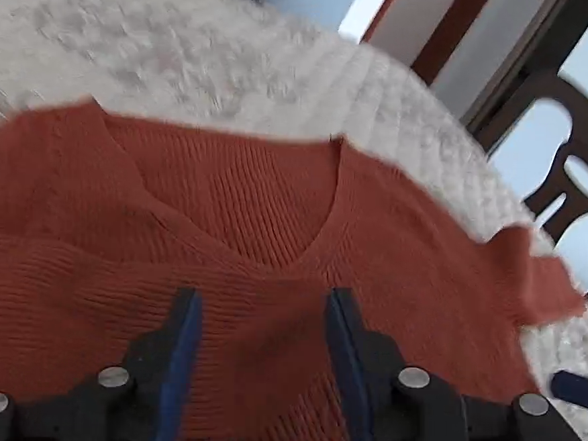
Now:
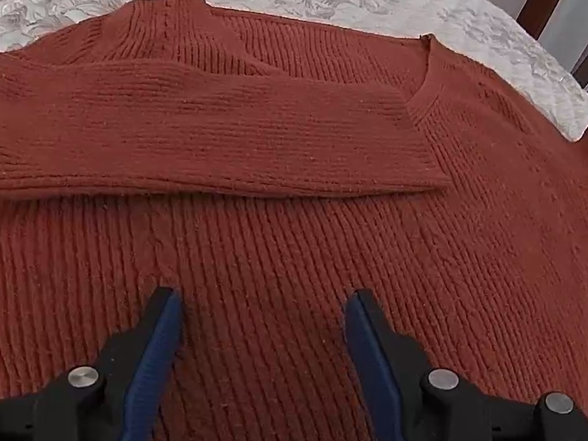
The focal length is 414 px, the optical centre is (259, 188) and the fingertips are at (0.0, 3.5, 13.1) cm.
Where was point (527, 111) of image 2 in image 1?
[438, 217]
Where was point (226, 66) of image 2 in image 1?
[120, 217]
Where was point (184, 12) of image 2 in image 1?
[76, 130]
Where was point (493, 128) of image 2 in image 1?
[403, 254]
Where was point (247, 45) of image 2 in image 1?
[145, 177]
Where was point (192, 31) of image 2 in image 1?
[84, 162]
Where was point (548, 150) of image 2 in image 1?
[457, 265]
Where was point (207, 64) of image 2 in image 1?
[100, 216]
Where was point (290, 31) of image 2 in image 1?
[192, 148]
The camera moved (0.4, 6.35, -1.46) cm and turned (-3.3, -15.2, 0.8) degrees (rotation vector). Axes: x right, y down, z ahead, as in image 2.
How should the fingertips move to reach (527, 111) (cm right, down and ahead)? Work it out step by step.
In image 1: (438, 217)
Lens distortion: too large to triangulate
Estimated depth ~ 26.5 cm
Right of the camera ~ 20.6 cm
Down from the camera ~ -6.0 cm
From the fingertips = (right, down, depth) - fingertips = (20.6, -6.0, 26.5) - (0.0, 3.5, 13.1) = (20.6, -9.5, 13.4) cm
Is that point where the fingertips would close? no
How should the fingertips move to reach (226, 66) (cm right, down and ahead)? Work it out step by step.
In image 1: (120, 217)
Lens distortion: small
With the camera's turn undone = (120, 217) rotated by (3.3, 15.2, -0.8) degrees = (235, 193)
Disparity in y = 193 - 66 = 127 px
Pixels from centre = 193 - 188 = 5 px
Depth = (focal length * move down - pixels from centre * move ahead) / disparity = (414 * 6.35 - 5 * (-1.46)) / 127 = (2628.9 - (-7.3)) / 127 = 2636.2 / 127 = 20.8 cm
Right of the camera ~ -1.7 cm
Down from the camera ~ -6.3 cm
From the fingertips = (right, down, depth) - fingertips = (-1.7, -6.3, 20.8) - (0.0, 3.5, 13.1) = (-1.7, -9.8, 7.7) cm
Is that point where the fingertips would close? no
